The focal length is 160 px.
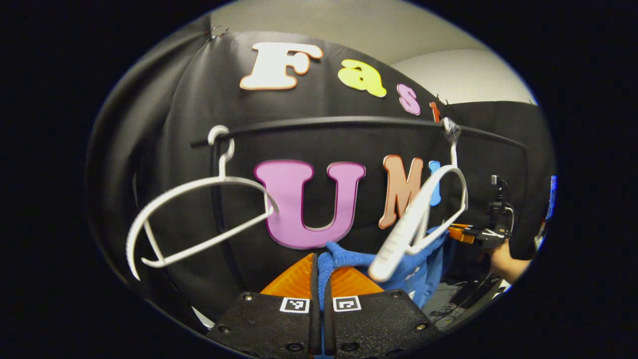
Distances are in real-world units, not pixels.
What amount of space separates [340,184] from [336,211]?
0.10 metres

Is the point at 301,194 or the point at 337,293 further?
the point at 301,194

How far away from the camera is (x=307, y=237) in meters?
0.45

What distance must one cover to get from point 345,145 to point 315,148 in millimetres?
108

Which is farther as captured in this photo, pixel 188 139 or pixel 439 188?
pixel 439 188

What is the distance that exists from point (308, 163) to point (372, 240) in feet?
1.32

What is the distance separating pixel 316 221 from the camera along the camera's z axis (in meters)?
0.47

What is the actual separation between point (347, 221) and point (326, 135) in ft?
1.03

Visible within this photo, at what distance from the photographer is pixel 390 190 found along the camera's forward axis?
0.55 meters

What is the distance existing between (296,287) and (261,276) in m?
0.44

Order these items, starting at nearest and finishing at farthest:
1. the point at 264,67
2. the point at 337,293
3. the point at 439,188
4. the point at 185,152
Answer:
1. the point at 337,293
2. the point at 185,152
3. the point at 264,67
4. the point at 439,188

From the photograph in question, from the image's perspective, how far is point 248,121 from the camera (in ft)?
1.25

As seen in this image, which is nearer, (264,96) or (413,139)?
(264,96)

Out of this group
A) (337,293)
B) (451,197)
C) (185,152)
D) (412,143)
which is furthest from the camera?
(451,197)

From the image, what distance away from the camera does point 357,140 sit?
1.686 feet

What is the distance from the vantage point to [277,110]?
41.0 centimetres

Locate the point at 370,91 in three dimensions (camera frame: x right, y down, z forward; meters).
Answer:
(0.228, -0.432, 0.545)

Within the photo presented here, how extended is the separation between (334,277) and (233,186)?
1.198ft

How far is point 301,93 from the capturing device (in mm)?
433

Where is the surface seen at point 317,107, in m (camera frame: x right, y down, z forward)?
(0.002, -0.268, 0.457)

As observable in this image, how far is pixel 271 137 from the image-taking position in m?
0.41

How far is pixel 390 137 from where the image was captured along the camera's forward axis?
57.9 centimetres

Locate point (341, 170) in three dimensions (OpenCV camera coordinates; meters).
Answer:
(0.077, -0.040, 0.479)
